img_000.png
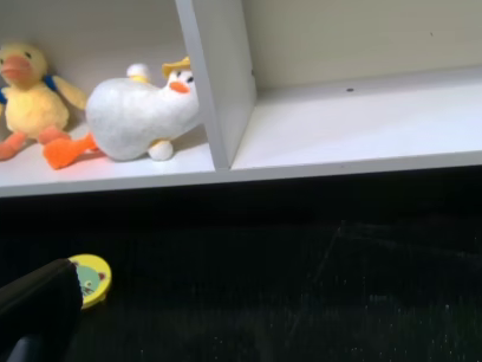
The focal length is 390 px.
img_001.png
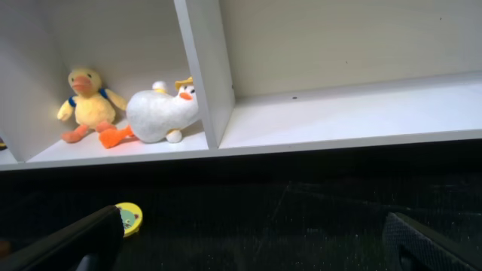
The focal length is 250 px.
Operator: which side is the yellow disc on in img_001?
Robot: Left
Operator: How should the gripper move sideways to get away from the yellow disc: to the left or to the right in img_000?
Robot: Right
